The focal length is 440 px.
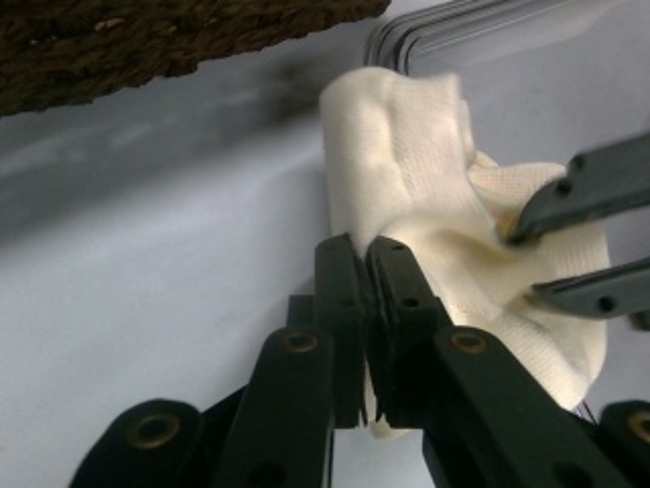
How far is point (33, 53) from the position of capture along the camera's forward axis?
89 mm

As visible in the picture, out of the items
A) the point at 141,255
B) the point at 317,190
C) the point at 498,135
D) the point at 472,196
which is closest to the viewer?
the point at 472,196

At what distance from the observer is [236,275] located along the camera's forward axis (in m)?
0.120

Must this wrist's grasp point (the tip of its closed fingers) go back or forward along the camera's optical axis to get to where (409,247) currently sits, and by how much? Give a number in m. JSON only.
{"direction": "back", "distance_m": 0.025}

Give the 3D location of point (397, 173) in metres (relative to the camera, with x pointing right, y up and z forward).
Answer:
(0.015, 0.014, 0.090)

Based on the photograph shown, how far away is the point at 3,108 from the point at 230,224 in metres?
0.058

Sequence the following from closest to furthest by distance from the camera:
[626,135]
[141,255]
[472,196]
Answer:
[472,196], [141,255], [626,135]

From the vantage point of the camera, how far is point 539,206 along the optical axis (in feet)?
0.291

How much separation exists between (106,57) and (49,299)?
0.057 m

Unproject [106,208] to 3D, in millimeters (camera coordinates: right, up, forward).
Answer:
(-56, 9, 111)

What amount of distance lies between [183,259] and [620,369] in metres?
0.167

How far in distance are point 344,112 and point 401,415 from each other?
0.194 ft

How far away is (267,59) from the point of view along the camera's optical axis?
13.8 cm

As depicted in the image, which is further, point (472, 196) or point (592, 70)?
point (592, 70)

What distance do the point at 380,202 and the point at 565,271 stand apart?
42 millimetres

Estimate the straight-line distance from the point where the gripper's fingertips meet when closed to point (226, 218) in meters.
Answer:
0.039

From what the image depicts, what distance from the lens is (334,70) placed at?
148mm

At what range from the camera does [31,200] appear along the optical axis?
4.11 inches

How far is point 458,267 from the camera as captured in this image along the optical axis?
89 mm

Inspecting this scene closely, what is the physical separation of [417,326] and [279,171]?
0.082 metres

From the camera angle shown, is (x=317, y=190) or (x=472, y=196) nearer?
(x=472, y=196)

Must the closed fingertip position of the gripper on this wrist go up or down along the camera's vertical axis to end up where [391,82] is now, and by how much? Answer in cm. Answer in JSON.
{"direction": "up", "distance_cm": 4.1}

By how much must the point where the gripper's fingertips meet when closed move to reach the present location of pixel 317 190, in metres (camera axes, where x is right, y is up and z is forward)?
(-0.010, 0.024, 0.023)

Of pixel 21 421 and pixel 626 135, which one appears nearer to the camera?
pixel 21 421

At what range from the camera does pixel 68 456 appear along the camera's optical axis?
3.81 inches

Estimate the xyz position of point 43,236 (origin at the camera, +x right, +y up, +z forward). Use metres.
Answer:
(-0.067, 0.002, 0.104)

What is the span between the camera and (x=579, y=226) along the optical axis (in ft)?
0.295
